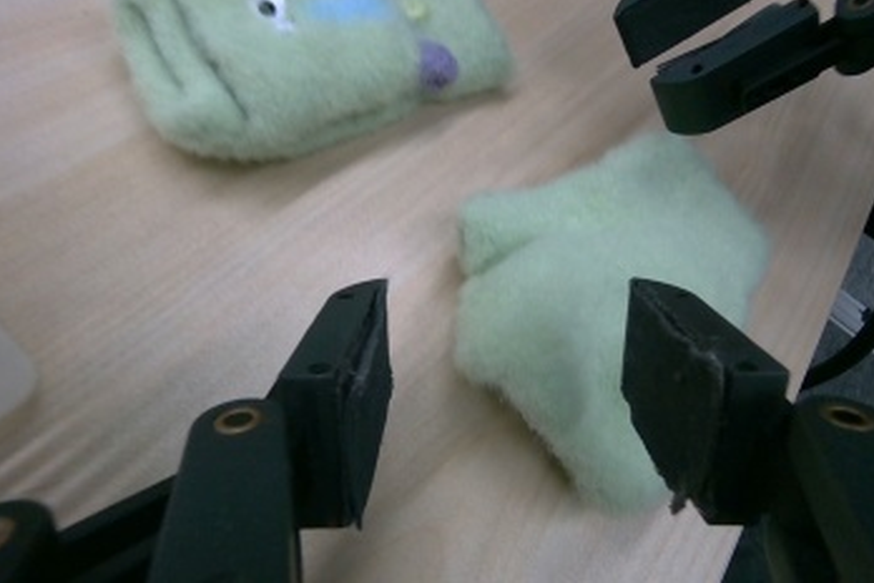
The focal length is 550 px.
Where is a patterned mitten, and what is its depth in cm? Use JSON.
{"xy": [300, 56], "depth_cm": 14.5}
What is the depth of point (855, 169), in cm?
23.6
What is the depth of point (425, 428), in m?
0.132
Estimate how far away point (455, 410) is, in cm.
13.6
